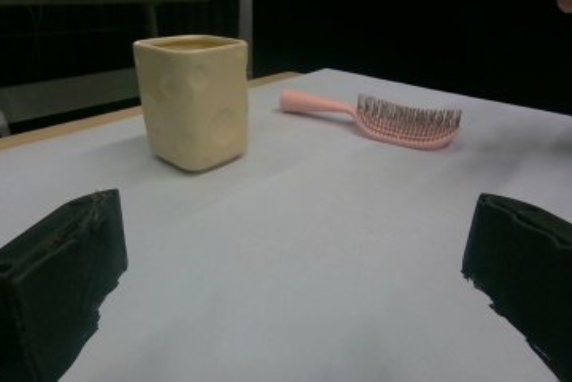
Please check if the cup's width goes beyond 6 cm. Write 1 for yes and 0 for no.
1
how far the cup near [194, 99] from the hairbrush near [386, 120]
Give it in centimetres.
24 cm
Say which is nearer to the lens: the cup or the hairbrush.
The cup
